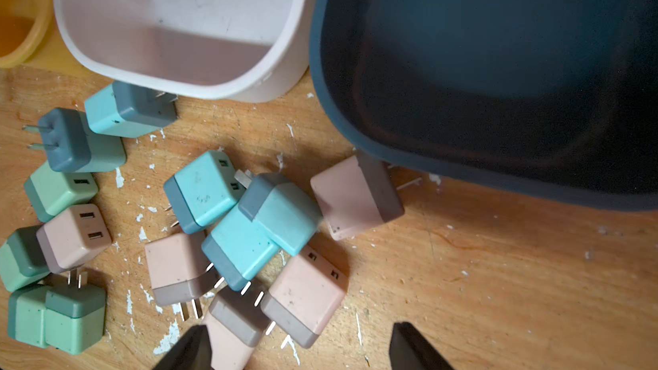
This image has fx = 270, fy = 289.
To set a sponge in the same half of the image as the part of the dark blue tray seen at (500, 69), should the robot put it in the left or right half?
a. right
b. left
Answer:
a
If the frame stays fixed, which way must the picture move to put the dark blue tray seen at (500, 69) in the centre, right or left?
a. left
b. right
Answer:
a
